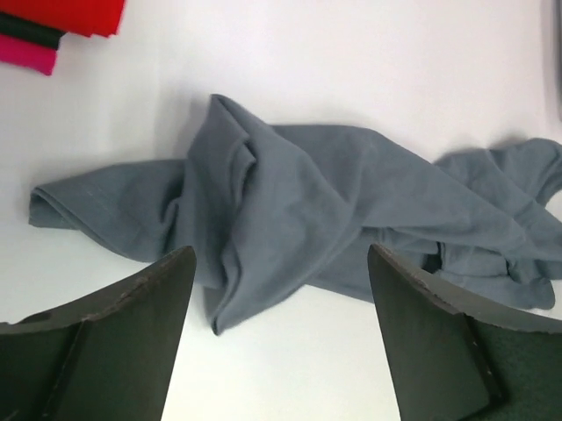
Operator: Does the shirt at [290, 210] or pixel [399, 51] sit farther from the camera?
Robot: Pixel [399, 51].
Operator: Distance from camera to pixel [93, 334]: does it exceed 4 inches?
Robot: No.
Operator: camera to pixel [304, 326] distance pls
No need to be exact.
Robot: About 29 centimeters.
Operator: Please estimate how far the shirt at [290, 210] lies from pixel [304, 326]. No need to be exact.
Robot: Best guess: 11 centimeters.
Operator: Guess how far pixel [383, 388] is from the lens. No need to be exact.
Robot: I'd estimate 34 centimeters.
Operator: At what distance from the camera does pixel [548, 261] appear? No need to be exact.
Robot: 46 centimeters.
